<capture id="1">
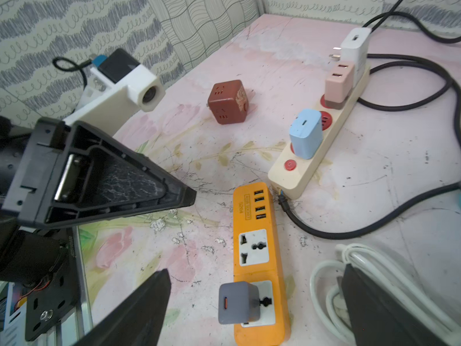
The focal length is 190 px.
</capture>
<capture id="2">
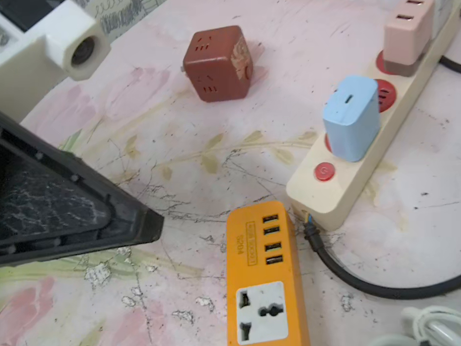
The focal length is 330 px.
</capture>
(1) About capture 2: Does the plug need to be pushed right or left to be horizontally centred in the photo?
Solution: left
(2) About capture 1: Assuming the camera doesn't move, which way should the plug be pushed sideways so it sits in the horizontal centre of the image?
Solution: left
